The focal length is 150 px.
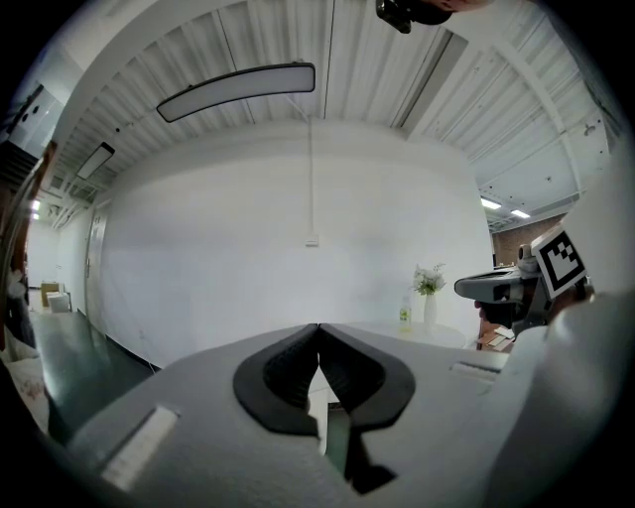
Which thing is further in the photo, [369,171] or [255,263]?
[369,171]

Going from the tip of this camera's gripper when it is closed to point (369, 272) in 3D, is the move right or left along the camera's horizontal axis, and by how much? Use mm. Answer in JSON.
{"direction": "right", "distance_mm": 368}

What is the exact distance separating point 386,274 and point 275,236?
84.5 cm

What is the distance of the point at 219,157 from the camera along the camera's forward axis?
113.1 cm

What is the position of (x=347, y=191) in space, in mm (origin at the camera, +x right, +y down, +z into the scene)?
(243, -479, 1102)

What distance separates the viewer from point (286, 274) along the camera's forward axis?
1.008m

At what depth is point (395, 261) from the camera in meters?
1.038

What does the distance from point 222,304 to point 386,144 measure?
2.003 m

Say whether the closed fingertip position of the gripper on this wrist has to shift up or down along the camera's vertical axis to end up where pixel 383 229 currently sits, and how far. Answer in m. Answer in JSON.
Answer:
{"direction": "up", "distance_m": 0.233}

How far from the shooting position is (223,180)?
3.596ft

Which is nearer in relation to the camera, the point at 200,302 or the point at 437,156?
the point at 200,302

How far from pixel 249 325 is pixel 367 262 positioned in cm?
95.6

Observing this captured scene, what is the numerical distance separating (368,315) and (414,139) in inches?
71.42

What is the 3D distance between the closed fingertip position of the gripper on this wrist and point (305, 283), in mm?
910

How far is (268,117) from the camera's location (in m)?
1.172

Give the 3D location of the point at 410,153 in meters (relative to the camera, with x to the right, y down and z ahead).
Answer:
(0.942, -1.009, 1.195)

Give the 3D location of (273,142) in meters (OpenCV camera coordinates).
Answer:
(-0.394, -1.020, 1.162)

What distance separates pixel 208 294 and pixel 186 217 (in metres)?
0.702

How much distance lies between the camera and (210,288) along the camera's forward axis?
97.8cm

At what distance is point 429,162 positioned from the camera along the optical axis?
119.1cm

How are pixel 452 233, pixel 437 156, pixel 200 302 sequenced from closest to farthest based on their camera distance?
pixel 200 302 < pixel 452 233 < pixel 437 156

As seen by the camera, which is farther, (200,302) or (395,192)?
(395,192)

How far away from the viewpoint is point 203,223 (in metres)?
1.040

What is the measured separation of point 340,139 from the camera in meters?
1.184

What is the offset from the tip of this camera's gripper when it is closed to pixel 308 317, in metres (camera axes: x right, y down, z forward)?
(-0.065, 0.380, 0.864)

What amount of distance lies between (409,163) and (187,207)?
2.089 meters

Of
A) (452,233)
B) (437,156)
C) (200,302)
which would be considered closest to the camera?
(200,302)
